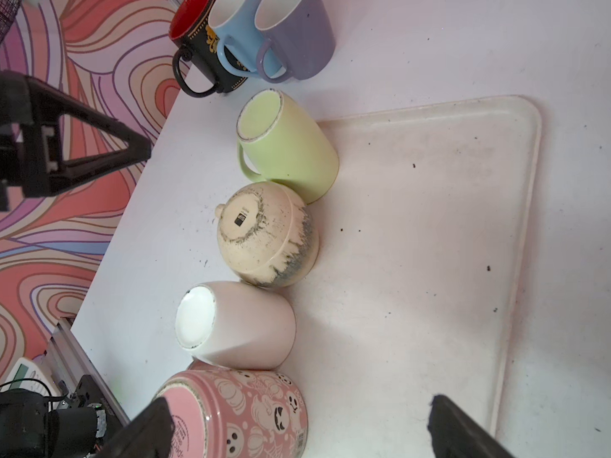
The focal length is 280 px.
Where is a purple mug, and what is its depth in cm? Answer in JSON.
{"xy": [293, 23], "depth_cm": 34.8}
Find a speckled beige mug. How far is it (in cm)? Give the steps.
Pixel: (268, 238)
Endpoints: (247, 185), (286, 285)
Size in the image = sqrt((286 - 247)**2 + (285 - 185)**2) = 107 px
Actual size ~ 10.0 cm
Distance = focal length * actual size / size in the image = 280 * 10.0 / 107 = 26.2 cm
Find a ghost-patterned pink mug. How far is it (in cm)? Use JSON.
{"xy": [240, 418], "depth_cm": 19.6}
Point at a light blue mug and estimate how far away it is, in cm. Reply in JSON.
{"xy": [232, 18], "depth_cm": 38.4}
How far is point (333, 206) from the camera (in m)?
0.323
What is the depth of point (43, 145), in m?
0.180
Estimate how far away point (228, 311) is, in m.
0.237
